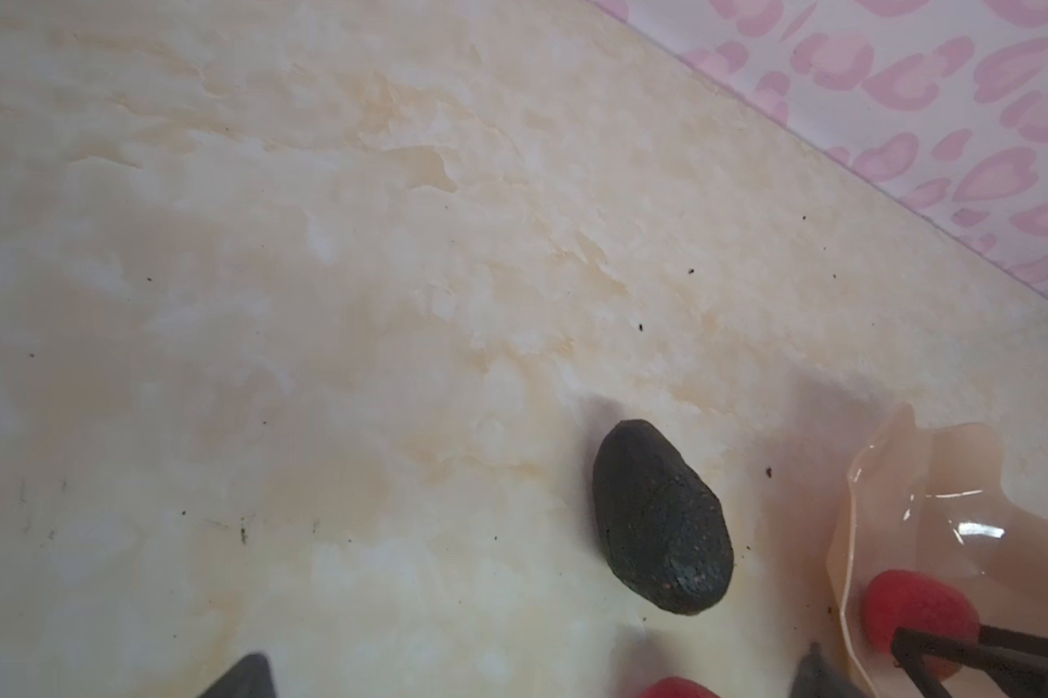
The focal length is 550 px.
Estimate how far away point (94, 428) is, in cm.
20.4
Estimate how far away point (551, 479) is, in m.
0.285
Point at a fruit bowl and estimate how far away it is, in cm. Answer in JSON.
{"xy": [930, 519], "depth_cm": 38.4}
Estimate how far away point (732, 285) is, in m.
0.406
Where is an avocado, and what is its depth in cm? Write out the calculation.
Pixel: (658, 508)
Opposite edges: (608, 563), (703, 482)
Apparent size = √((703 − 608)² + (563 − 482)²) = 125 px
Real size ≈ 5.8 cm
Depth = focal length × real size ÷ apparent size = 550 × 5.8 ÷ 125 = 25.5 cm
